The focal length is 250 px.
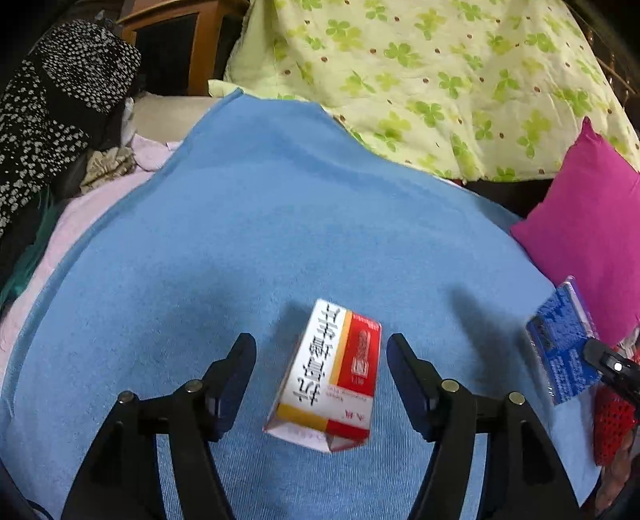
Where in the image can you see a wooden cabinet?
(180, 44)

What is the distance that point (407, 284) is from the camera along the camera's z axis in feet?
0.785

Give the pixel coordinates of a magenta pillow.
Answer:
(588,240)

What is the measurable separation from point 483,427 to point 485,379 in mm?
155

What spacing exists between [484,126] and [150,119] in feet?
3.144

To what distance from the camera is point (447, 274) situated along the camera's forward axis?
0.261m

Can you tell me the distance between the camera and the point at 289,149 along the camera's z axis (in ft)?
1.210

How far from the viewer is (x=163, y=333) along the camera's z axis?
0.151 metres

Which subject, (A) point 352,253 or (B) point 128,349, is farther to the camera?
(A) point 352,253

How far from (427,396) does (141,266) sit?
0.235m

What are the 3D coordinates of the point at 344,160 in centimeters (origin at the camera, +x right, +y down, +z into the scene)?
(4.3, -20.0, 39.8)

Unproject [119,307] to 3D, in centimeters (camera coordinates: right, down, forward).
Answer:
(-16.5, 2.7, 15.2)

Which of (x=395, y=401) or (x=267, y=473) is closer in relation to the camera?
(x=267, y=473)

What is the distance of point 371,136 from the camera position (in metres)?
0.593

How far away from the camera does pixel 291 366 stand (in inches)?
4.57

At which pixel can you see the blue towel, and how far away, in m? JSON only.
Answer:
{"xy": [260, 240], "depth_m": 0.240}

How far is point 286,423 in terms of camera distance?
0.096 meters

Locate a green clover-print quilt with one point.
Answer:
(420, 72)

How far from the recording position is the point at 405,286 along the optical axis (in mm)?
237

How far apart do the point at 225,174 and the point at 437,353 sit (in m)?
0.345
